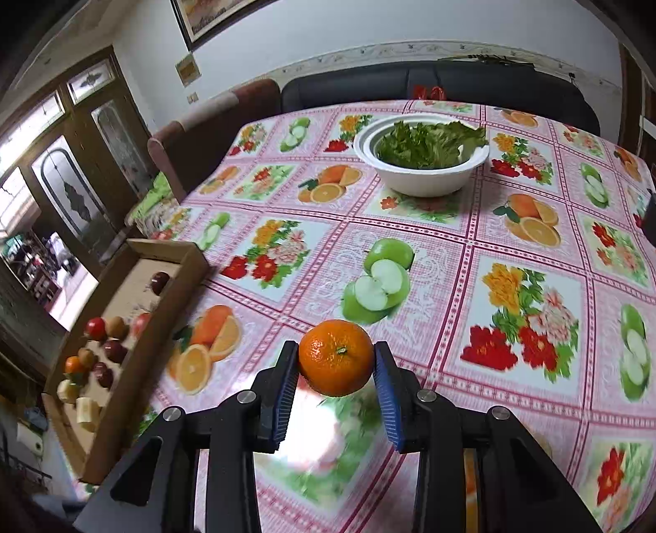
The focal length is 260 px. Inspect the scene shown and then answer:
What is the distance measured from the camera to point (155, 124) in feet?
7.490

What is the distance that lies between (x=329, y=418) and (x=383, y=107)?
1.422ft

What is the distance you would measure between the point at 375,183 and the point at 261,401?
277 millimetres

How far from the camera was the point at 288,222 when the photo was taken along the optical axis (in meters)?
0.286

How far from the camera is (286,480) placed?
0.115m

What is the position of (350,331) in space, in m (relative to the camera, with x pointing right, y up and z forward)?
(0.010, -0.029, 0.110)

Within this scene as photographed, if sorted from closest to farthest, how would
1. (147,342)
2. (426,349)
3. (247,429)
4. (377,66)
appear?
(247,429) → (426,349) → (147,342) → (377,66)

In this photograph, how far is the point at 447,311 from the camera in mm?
165

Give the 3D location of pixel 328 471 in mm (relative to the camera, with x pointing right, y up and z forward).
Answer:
(0, -120, 115)

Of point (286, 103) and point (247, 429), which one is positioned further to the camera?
point (286, 103)

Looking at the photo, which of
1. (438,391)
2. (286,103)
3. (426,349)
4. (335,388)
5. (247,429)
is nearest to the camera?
(247,429)

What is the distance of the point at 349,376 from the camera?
9.9cm

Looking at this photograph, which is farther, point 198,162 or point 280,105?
point 280,105

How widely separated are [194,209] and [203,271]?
19.2 cm

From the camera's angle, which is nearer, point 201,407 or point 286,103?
point 201,407

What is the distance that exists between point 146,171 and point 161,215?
1631 millimetres

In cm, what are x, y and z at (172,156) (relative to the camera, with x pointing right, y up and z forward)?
(-79.3, 57.3, 104.3)

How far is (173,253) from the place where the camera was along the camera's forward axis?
280 mm

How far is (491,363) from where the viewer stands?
131 mm

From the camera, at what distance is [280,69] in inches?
55.25

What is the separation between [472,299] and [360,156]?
0.171 m

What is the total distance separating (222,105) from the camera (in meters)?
1.188

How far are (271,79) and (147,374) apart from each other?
1.968 meters
